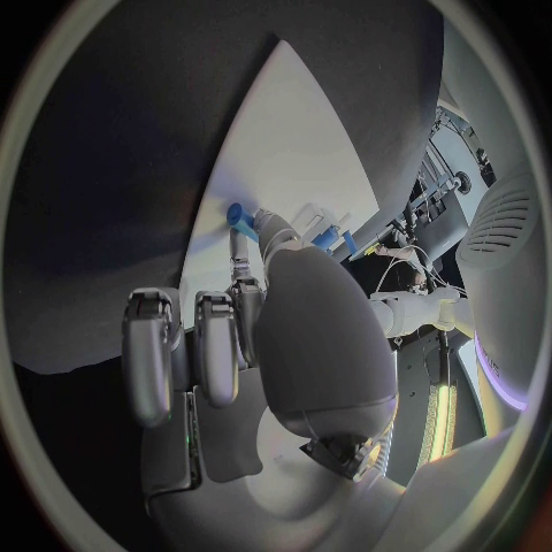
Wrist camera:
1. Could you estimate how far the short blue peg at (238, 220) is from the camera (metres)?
0.104 m
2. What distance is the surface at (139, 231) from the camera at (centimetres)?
8.1 cm
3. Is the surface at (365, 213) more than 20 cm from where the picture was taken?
Yes
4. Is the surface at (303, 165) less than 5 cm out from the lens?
No
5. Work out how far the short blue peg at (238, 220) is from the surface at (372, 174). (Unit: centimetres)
18.0 cm
